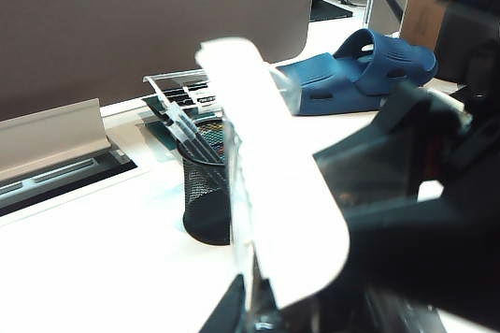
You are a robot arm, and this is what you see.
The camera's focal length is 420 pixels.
<question>Please report the left/right offset of the pen holder near (206, 218) from the gripper. (in cm) Round it.</question>
<answer>left: 8</answer>
<question>In gripper-forward terms, how far away is the pen holder near (206, 218) from the tips? (in cm) Round it.</question>
<answer>28</answer>
